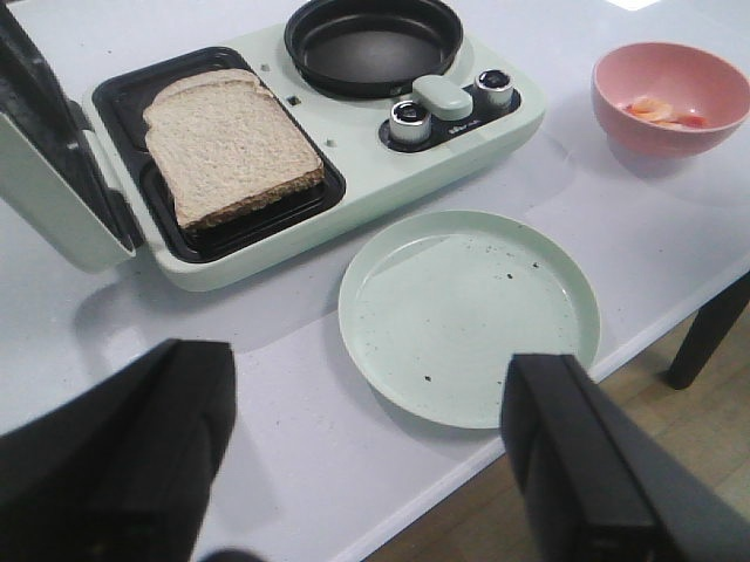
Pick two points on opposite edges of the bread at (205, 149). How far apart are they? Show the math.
Real size ≈ 10.2 cm
Endpoints: (159, 168), (287, 117)
Size in pixels = √((287 - 159)² + (168 - 117)²) = 138 px
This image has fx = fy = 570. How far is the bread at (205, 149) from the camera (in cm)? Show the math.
Distance = focal length × real size / size in pixels = 570 × 10.2 / 138 = 42.1 cm
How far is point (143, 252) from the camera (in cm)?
47.6
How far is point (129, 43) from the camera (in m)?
0.674
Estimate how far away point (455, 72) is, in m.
0.528
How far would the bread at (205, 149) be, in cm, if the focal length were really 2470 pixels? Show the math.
Distance = focal length × real size / size in pixels = 2470 × 10.2 / 138 = 182.6 cm
